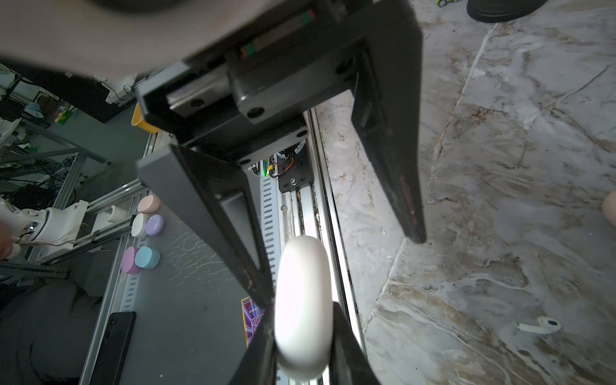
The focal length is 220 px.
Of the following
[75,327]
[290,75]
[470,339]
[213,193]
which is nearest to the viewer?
[290,75]

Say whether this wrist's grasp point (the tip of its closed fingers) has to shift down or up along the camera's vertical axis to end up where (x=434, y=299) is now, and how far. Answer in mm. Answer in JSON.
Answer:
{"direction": "down", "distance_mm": 76}

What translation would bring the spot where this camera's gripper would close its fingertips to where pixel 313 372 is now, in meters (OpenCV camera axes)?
(0.004, 0.004, -0.026)

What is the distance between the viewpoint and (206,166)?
10.5cm

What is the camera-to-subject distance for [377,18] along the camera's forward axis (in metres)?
0.075

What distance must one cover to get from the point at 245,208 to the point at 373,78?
0.302ft

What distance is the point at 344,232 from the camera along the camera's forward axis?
0.344 metres

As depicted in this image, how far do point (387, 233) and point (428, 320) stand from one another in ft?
0.355

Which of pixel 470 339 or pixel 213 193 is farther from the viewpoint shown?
pixel 470 339

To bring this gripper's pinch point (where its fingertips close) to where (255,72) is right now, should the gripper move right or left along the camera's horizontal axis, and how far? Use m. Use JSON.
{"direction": "left", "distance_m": 0.017}

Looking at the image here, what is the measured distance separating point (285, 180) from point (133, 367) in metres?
0.444

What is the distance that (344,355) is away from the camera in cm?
6.5

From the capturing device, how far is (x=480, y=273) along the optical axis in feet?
0.842

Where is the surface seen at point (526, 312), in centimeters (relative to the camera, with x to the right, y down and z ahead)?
(23.8, 12.2, 22.9)

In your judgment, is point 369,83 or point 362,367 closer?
point 362,367

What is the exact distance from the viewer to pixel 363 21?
7.7 cm

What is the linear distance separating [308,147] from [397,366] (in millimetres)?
349

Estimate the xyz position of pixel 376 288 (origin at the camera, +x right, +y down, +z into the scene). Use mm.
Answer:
(100, 126, 296)

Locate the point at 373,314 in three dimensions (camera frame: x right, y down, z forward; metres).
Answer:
(0.093, 0.154, 0.285)

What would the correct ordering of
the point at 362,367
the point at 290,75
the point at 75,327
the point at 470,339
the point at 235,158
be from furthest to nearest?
the point at 75,327 → the point at 470,339 → the point at 235,158 → the point at 290,75 → the point at 362,367

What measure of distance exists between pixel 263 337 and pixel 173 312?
46.2 centimetres

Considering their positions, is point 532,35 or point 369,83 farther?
point 532,35

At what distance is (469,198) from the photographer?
0.955ft

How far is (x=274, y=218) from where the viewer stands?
40.5cm

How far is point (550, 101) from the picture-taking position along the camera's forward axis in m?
0.297

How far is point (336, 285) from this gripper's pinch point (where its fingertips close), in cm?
24.4

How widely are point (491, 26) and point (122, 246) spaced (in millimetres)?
929
